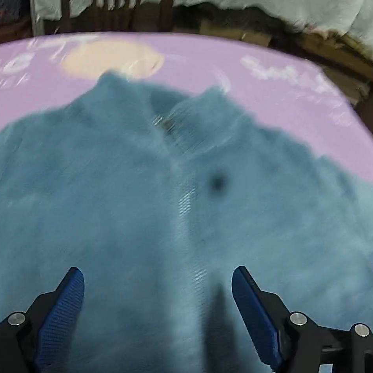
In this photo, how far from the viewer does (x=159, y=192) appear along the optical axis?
0.546 ft

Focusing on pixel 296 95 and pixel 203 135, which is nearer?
pixel 203 135

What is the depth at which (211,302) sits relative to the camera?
0.128 meters

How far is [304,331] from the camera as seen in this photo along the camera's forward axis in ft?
0.214

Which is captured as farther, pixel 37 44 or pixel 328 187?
pixel 37 44

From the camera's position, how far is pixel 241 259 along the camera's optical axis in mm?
149

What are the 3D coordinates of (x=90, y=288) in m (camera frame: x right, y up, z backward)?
(-0.053, -0.056, -0.117)

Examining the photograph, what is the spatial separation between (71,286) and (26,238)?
0.060 m

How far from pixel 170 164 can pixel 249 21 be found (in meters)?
1.076

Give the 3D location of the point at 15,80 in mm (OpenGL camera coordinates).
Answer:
(-239, 161, -260)

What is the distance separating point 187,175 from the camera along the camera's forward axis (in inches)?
7.08

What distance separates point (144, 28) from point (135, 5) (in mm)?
103

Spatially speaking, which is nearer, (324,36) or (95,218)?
(95,218)

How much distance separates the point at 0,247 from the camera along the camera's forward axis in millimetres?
114

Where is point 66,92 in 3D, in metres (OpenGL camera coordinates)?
(-0.142, 0.119, -0.254)

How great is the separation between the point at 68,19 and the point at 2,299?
741mm

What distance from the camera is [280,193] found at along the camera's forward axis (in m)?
0.189

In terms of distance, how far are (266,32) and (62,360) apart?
1284 millimetres

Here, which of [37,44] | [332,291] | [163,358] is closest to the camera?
[163,358]

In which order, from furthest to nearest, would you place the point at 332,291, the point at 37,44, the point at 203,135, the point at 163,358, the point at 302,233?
the point at 37,44 → the point at 203,135 → the point at 302,233 → the point at 332,291 → the point at 163,358

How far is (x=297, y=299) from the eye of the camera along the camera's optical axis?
13.7cm

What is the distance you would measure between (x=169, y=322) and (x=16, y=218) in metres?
0.117

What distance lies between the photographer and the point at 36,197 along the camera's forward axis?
0.143 metres
